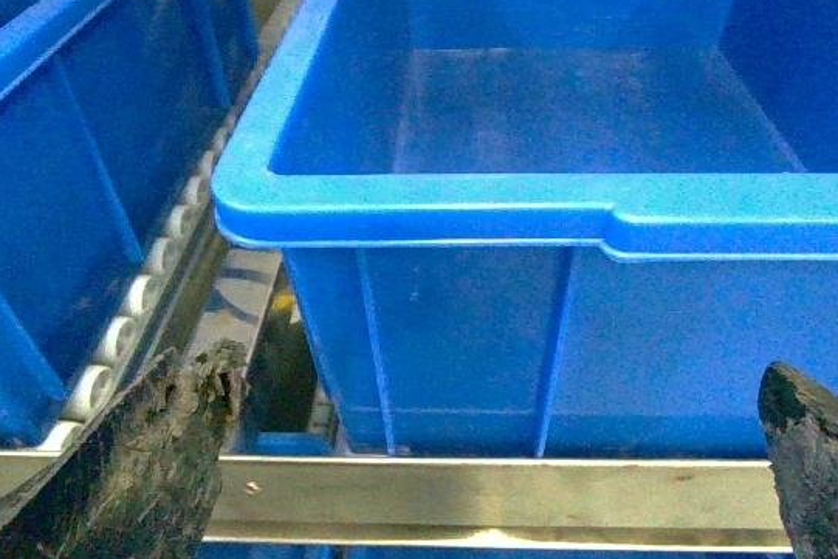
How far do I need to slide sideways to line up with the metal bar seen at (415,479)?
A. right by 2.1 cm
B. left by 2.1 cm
B. left by 2.1 cm
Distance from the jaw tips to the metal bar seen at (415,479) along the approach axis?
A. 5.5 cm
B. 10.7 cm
B. 10.7 cm
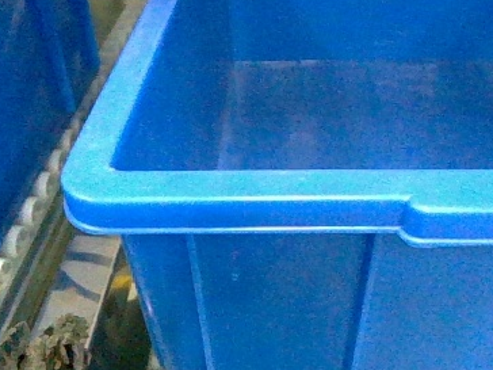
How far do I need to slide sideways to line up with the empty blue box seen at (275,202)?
Left by 0.4 cm
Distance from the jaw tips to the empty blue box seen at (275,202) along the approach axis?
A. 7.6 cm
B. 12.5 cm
A. 7.6 cm
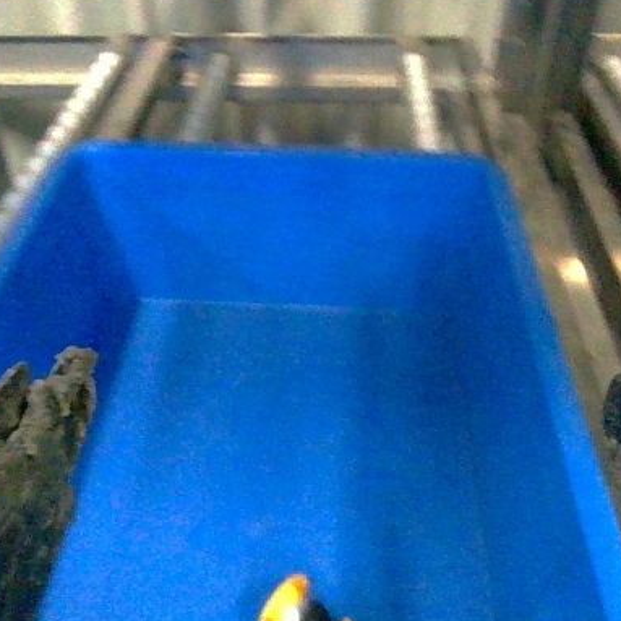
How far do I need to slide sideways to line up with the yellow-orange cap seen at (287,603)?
Left by 1.1 cm
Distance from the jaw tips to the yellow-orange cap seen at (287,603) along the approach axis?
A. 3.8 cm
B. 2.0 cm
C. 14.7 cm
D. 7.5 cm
C. 14.7 cm
